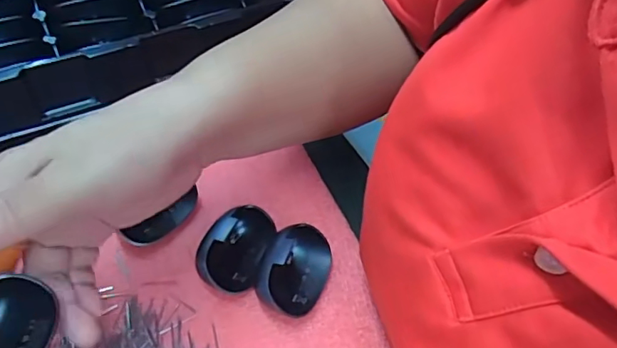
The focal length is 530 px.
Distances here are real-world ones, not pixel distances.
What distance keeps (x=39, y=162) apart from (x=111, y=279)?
12.4 cm

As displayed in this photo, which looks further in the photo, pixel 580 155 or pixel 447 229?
pixel 447 229

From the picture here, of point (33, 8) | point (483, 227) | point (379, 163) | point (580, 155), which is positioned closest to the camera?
point (580, 155)

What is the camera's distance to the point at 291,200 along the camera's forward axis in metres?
0.37

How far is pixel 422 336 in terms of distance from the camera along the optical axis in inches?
8.80

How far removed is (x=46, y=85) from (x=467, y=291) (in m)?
0.29

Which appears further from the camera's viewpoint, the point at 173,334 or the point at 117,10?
the point at 117,10

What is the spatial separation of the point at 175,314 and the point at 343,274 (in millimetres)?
103

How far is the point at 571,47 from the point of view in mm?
180

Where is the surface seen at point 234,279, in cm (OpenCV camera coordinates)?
(-4.5, 6.3, 32.1)

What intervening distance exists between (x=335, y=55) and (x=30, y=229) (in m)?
0.19

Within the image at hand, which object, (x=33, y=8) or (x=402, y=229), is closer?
(x=402, y=229)

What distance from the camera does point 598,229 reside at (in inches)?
7.17

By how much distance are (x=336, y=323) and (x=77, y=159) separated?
0.17 m

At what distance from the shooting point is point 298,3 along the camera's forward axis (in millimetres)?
334

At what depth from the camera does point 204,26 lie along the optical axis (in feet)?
1.26

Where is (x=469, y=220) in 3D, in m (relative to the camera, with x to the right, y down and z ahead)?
(0.064, 0.019, 0.211)

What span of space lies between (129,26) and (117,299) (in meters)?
0.20

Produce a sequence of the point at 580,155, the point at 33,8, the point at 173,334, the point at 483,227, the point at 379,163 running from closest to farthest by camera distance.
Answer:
the point at 580,155, the point at 483,227, the point at 379,163, the point at 173,334, the point at 33,8

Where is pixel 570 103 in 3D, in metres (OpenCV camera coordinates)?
(0.090, -0.024, 0.184)

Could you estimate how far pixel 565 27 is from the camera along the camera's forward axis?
0.18m

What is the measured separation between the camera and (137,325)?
306 millimetres

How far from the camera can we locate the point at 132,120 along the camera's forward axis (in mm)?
239
